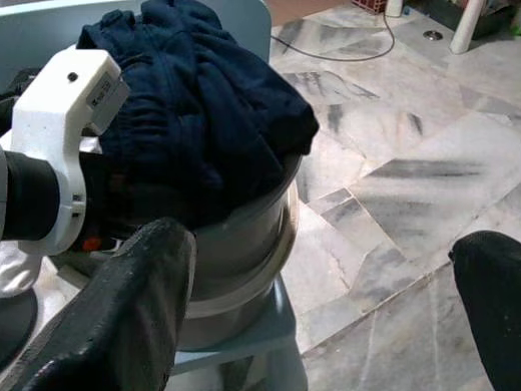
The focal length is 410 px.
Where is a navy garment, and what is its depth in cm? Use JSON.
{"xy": [208, 122], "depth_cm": 32.8}
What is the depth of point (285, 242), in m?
0.537
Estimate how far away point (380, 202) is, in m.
1.195
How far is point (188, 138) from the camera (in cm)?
31.8
